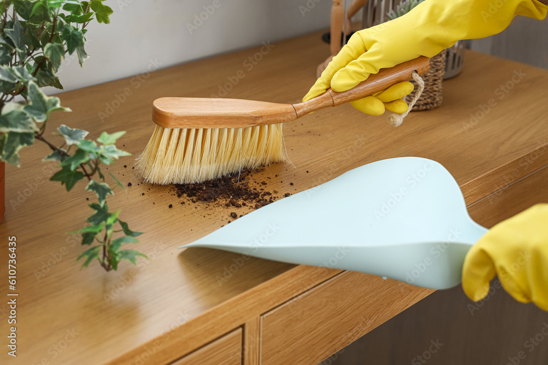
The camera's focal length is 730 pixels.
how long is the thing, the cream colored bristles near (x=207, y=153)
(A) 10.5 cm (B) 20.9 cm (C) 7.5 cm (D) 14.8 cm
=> D
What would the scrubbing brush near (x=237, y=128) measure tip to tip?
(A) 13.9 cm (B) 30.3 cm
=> B
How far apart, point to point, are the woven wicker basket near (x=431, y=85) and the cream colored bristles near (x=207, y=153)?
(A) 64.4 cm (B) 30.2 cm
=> B
